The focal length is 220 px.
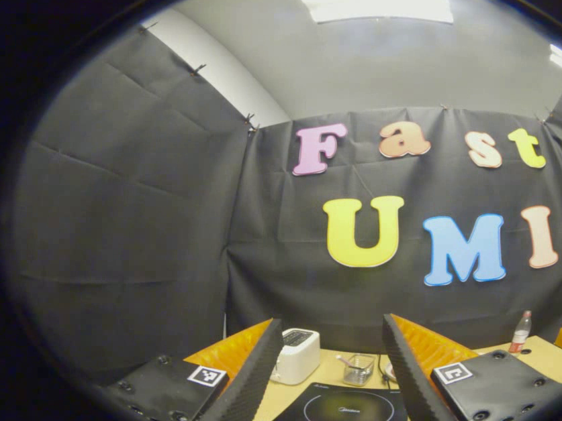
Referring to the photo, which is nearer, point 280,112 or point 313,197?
point 313,197

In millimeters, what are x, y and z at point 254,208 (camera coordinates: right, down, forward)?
(-149, -11, 1175)

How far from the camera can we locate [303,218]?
102.6 cm

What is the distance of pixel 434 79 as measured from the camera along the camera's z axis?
1.597 metres

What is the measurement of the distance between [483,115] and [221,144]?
1.600 m

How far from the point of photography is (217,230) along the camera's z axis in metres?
1.095

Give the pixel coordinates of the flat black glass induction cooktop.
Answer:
[334,417]

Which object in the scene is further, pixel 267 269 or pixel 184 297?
pixel 267 269

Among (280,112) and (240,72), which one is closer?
(240,72)

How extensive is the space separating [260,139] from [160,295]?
4.072 ft

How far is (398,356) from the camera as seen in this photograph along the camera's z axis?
77 mm

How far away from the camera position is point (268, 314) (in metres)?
0.935

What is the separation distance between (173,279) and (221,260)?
0.310 metres

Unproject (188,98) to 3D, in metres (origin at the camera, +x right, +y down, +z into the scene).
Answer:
(-0.569, -0.718, 0.990)

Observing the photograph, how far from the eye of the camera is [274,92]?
278.1cm

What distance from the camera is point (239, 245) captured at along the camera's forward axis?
1105 mm

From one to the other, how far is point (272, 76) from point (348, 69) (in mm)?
1027

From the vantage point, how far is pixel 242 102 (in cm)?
224.9
